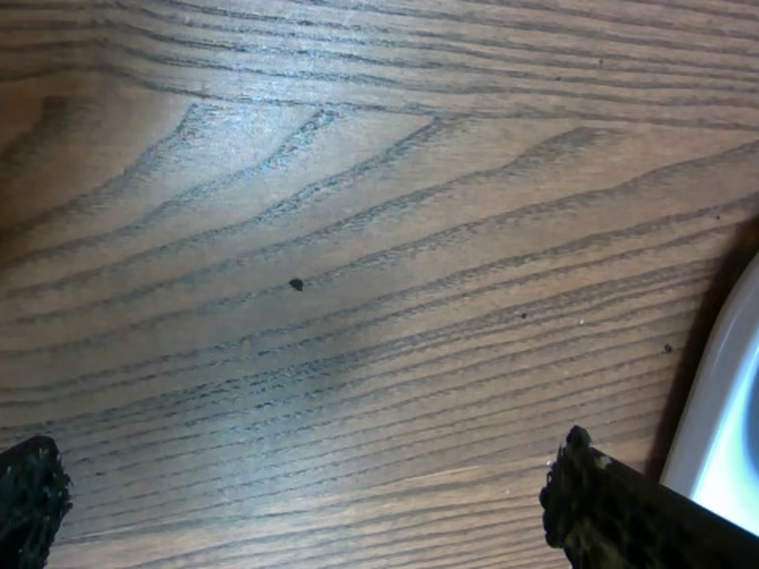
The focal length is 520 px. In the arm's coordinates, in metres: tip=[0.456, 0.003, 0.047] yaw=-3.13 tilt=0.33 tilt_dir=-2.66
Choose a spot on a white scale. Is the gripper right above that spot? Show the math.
White scale: pixel (745, 452)
Going straight down, the gripper lands at: (257, 348)
Error right in the picture ≈ 0.188 m
Error up in the picture ≈ -0.061 m
Picture right, in the arm's axes = (cos(yaw), sin(yaw)) = (cos(-3.13), sin(-3.13)) = (-1.000, -0.012)
Picture up, in the arm's axes = (-sin(yaw), cos(yaw)) = (0.012, -1.000)
Move = error right × picture right + error up × picture up = 0.188 × (-1.000, -0.012) + (-0.061) × (0.012, -1.000) = (-0.189, 0.059) m
Goal = tip + move = (0.456, 0.003) + (-0.189, 0.059) = (0.267, 0.062) m
Distance to move = √((-0.189)² + 0.059²) = 0.198 m
Lined up (within 0.02 m)? 0.198 ≥ 0.02, so no
